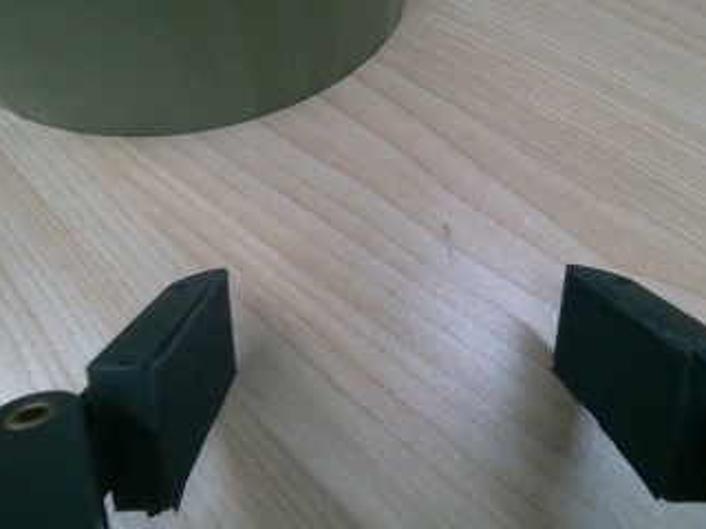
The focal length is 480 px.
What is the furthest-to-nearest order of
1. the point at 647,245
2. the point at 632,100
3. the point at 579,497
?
the point at 632,100
the point at 647,245
the point at 579,497

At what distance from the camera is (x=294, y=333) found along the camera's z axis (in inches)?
4.20

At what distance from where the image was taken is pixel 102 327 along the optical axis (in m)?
0.11

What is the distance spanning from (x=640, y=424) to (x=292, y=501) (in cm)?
6.1

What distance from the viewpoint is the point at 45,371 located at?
10.3 cm

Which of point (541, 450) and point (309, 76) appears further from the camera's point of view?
point (309, 76)

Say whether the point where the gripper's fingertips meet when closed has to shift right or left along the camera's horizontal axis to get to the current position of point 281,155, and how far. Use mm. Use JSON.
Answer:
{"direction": "left", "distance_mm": 29}

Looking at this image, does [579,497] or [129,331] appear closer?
[129,331]

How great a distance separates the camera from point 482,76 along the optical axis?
149 millimetres

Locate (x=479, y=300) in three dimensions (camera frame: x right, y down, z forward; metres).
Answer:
(0.029, 0.008, 0.110)

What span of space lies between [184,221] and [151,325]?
0.06m

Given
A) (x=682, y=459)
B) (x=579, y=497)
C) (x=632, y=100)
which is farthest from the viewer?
(x=632, y=100)

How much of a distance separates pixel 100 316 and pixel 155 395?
0.06m

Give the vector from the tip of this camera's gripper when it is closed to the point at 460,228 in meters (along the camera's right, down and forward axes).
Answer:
(0.017, -0.016, 0.008)

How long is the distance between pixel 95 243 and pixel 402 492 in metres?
0.09

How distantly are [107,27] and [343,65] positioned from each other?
0.223ft

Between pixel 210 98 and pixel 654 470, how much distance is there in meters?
0.12

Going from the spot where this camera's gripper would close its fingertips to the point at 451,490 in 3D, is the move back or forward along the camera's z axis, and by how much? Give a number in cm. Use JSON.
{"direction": "back", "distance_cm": 2.2}

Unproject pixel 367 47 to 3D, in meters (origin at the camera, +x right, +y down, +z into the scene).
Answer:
(0.004, -0.067, 0.148)

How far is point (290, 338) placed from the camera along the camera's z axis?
0.11 meters

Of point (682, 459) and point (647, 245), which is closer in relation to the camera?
point (682, 459)

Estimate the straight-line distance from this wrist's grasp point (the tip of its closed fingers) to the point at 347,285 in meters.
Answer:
0.01

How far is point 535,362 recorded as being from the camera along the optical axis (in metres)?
0.10

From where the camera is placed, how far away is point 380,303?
110 millimetres

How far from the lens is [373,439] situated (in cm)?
9.5

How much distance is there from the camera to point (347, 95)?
145 mm

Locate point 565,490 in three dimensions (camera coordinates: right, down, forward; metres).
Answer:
(0.040, 0.043, 0.090)
